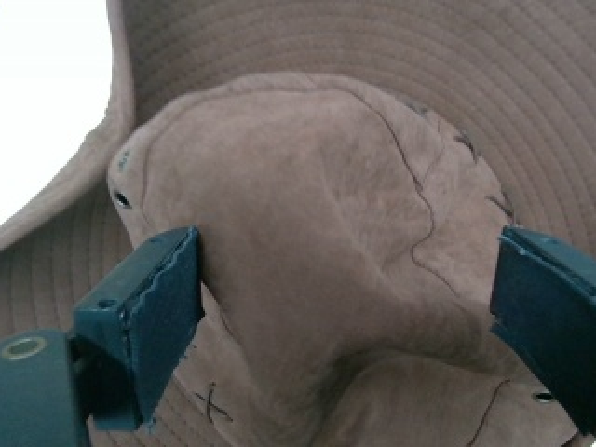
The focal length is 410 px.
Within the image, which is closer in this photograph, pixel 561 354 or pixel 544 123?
pixel 561 354

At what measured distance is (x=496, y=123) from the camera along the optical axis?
0.650 ft

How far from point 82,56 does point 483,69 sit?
210mm

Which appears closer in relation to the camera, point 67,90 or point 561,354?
point 561,354

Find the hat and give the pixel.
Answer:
(328, 215)

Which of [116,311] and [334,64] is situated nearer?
[116,311]

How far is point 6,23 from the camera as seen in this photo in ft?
0.728

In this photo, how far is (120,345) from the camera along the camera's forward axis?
66 mm

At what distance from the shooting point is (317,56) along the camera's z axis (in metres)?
0.205

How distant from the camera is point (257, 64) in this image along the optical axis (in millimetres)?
204

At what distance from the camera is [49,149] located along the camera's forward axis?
22.1 centimetres

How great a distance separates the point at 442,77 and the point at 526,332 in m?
0.152

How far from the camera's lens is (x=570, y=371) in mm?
74

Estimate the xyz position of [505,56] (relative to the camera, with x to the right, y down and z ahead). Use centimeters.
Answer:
(10.0, -8.1, 19.1)

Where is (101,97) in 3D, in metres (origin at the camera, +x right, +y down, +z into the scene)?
(-0.106, -0.068, 0.221)

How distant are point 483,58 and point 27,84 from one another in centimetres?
23.9

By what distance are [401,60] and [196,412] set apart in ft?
0.661

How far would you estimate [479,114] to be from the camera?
20.0 centimetres
